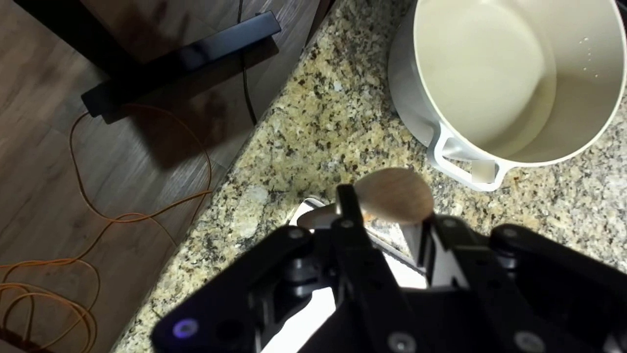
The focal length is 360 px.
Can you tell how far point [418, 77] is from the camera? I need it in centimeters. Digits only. 34.6
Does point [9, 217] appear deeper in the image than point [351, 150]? yes
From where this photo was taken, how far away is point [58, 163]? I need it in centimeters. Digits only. 115.1
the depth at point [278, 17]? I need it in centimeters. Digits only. 129.6
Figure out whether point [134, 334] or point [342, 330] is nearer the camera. point [342, 330]
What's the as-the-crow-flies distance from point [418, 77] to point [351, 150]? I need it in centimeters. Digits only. 12.7
